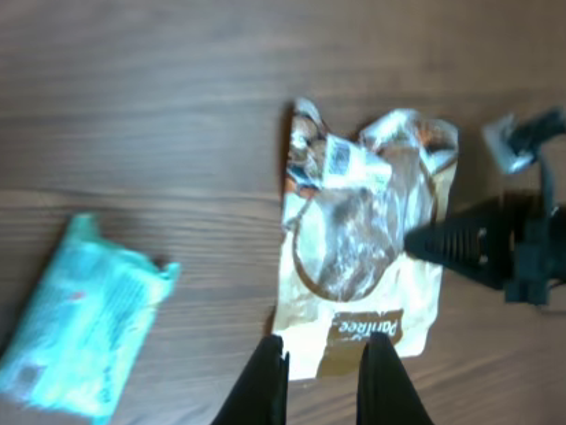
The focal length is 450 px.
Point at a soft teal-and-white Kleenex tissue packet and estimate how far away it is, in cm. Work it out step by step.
Position in the image: (67, 361)
Opposite edges: (42, 408), (127, 250)
Span in pixels = sqrt((127 - 42)^2 + (408 - 250)^2) = 179 px
True span ≈ 11.2 cm
Depth = focal length * true span / span in pixels = 450 * 11.2 / 179 = 28.2 cm
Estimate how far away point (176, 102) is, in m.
0.304
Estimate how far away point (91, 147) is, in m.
0.286
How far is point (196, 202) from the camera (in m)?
0.317
